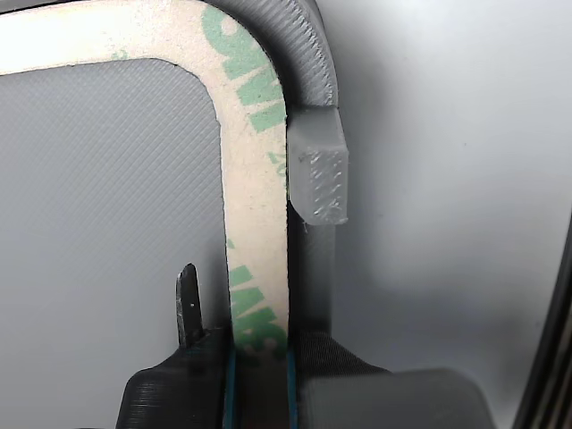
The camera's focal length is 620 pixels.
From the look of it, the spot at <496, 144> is 16.3cm from the camera.
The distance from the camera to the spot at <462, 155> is 16.5cm.
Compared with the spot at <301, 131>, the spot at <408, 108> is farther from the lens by 6.3cm.
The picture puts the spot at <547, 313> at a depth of 19.2cm.
